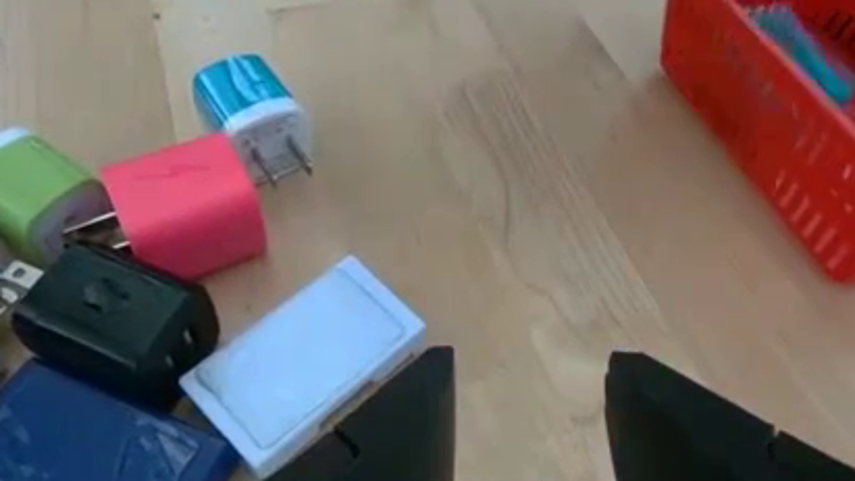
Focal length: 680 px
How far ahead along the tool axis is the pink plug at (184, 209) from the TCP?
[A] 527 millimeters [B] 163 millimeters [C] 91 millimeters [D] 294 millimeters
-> C
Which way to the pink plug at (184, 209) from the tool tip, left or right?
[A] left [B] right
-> A
